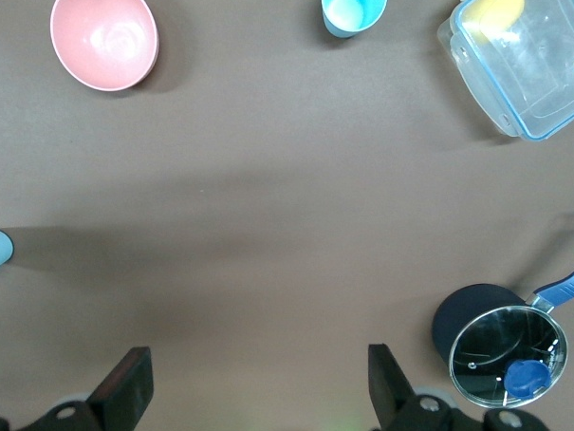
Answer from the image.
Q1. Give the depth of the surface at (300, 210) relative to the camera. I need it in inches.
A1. around 22.3 in

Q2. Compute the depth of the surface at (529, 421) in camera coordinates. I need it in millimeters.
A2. around 93 mm

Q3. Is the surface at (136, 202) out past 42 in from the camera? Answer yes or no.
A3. no

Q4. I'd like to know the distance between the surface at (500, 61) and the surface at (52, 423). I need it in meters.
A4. around 0.545 m

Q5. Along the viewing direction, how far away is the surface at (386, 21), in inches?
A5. around 19.6 in

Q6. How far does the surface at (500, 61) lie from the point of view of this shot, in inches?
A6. around 17.9 in

